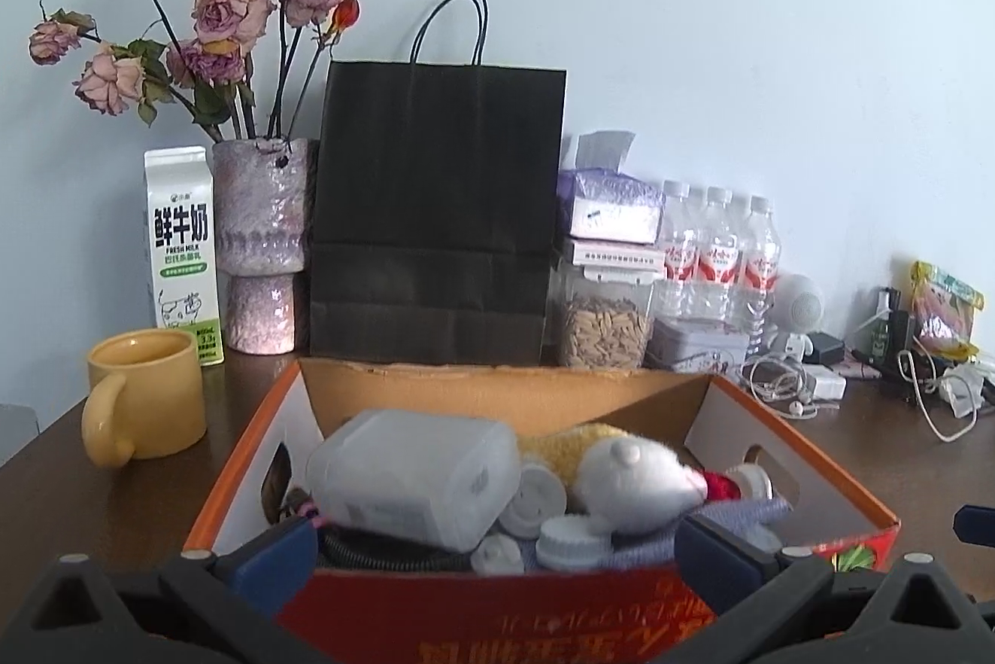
* **viewer distance to the milk carton:** 474 millimetres
* **length (the translucent plastic container @ (x=423, y=478)):** 97 millimetres
* **farther of the red cardboard box and the translucent plastic container @ (x=423, y=478):** the translucent plastic container
* **Euclidean the red cardboard box @ (x=385, y=624)–the milk carton @ (x=176, y=175):** 497 millimetres
